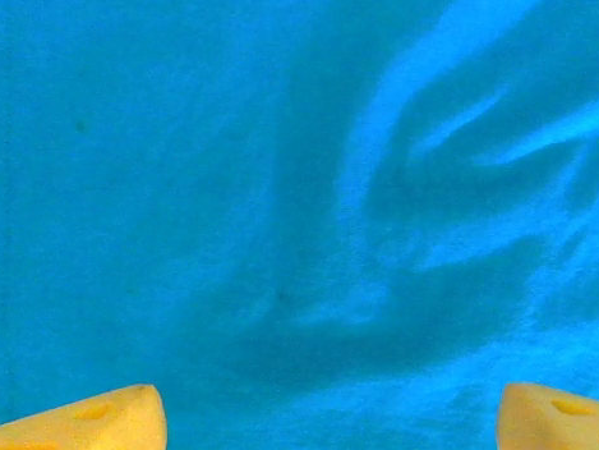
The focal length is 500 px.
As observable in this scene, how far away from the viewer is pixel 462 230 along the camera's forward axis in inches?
5.40

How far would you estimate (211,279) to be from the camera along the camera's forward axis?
0.143 meters

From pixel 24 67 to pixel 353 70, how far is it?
0.288ft

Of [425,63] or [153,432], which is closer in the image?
[153,432]

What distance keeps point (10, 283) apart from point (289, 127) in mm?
92

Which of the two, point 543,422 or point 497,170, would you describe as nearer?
point 543,422

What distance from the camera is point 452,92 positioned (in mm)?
132

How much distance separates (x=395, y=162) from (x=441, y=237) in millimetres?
24

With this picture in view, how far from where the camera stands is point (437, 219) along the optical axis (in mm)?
137

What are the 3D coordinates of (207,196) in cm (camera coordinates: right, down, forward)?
(-2.5, -0.8, 13.9)

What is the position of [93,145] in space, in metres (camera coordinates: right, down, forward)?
(-0.056, -0.022, 0.139)

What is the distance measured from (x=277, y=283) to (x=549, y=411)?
0.266 ft

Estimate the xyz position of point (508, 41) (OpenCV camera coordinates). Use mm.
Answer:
(55, -48, 129)

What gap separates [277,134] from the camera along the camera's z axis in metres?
0.136

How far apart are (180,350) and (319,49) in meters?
0.093

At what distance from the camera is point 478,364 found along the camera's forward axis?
14.3 centimetres

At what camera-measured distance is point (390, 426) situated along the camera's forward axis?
147 mm

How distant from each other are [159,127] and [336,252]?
0.194ft

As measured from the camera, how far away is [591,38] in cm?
12.8

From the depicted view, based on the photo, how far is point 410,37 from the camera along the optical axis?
5.13 inches

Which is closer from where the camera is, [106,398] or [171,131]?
[106,398]
